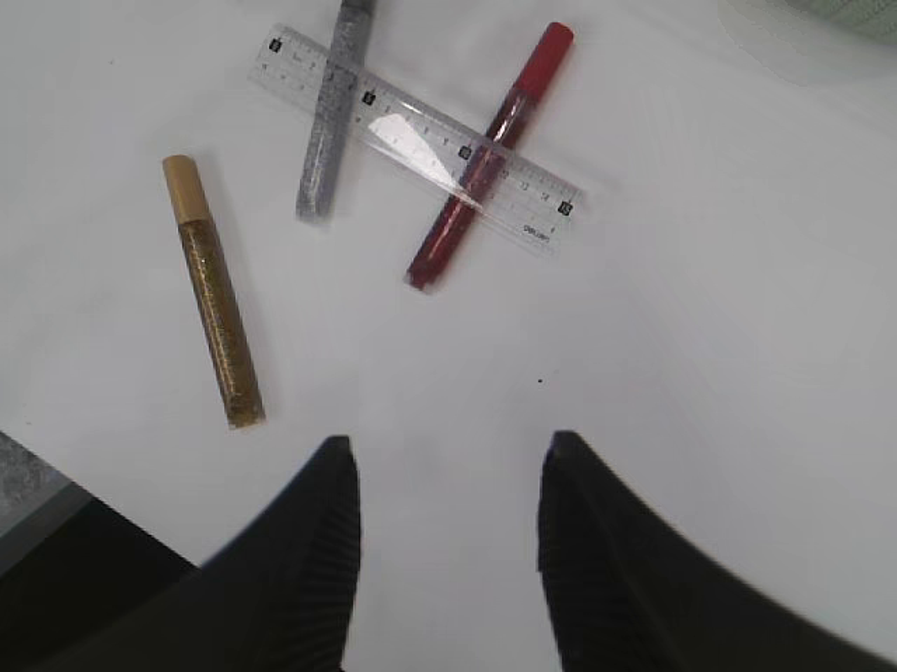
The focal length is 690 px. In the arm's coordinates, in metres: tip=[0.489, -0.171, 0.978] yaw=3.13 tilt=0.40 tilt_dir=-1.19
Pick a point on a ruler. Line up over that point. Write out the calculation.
Ruler: at (530, 203)
Going straight down, the gripper lands at: (505, 342)
Error right in the picture ≈ 0.011 m
Error up in the picture ≈ 0.061 m
Picture right, in the arm's axes = (cos(yaw), sin(yaw)) = (cos(3.13), sin(3.13)) = (-1.000, 0.012)
Picture up, in the arm's axes = (-sin(yaw), cos(yaw)) = (-0.012, -1.000)
Move = error right · picture right + error up · picture up = 0.011 · (-1.000, 0.012) + 0.061 · (-0.012, -1.000) = (-0.012, -0.061) m
New position = tip + move = (0.489, -0.171) + (-0.012, -0.061) = (0.477, -0.232) m
Length of the move = √((-0.012)² + (-0.061)²) = 0.062 m
Lined up before moving (within 0.02 m)? 0.062 ≥ 0.02, so no
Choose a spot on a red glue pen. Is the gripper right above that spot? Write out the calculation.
Red glue pen: at (453, 223)
Going straight down, the gripper lands at: (505, 342)
Error right in the picture ≈ -0.023 m
Error up in the picture ≈ 0.054 m
Picture right, in the arm's axes = (cos(yaw), sin(yaw)) = (cos(3.13), sin(3.13)) = (-1.000, 0.012)
Picture up, in the arm's axes = (-sin(yaw), cos(yaw)) = (-0.012, -1.000)
Move = error right · picture right + error up · picture up = -0.023 · (-1.000, 0.012) + 0.054 · (-0.012, -1.000) = (0.022, -0.054) m
New position = tip + move = (0.489, -0.171) + (0.022, -0.054) = (0.511, -0.225) m
Length of the move = √(0.022² + (-0.054)²) = 0.058 m
Lined up (within 0.02 m)? 0.058 ≥ 0.02, so no
